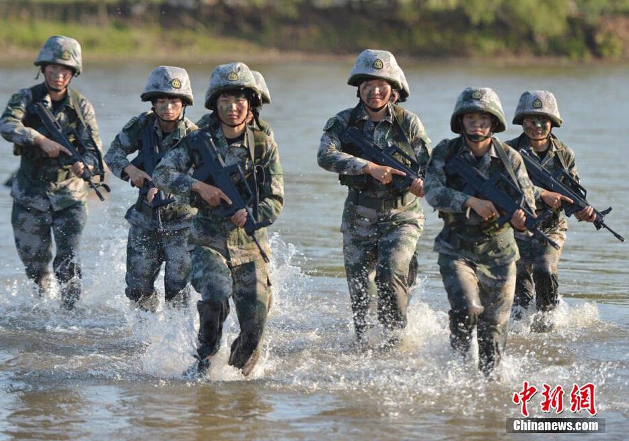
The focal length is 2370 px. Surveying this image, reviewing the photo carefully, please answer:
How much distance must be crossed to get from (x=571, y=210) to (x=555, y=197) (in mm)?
313

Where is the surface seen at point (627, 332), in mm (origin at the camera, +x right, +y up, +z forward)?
(2636, -942, 19937)

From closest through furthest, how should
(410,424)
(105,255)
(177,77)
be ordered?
(410,424)
(177,77)
(105,255)

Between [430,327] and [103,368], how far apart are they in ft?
9.85

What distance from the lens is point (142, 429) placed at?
14.8 metres

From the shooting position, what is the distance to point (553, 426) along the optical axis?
15031mm

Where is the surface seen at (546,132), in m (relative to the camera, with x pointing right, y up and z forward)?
(1.90, 0.72, 19.42)

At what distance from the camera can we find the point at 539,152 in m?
19.5

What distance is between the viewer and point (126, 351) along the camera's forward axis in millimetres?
18891

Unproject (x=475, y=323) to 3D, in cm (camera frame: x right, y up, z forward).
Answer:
(107, -69, 1579)

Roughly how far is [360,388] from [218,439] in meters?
2.20

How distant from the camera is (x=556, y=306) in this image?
19.9 metres

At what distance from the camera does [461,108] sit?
15594 mm

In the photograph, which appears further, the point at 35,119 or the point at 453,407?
the point at 35,119

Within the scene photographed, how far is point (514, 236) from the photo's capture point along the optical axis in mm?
19375

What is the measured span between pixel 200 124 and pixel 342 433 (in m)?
3.31

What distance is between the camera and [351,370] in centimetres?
1741

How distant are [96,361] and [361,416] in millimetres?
3425

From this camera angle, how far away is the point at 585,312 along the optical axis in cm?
2092

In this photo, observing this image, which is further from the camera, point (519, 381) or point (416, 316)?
point (416, 316)

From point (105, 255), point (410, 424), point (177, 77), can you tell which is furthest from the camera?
point (105, 255)

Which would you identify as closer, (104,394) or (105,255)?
(104,394)

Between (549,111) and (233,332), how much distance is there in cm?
320
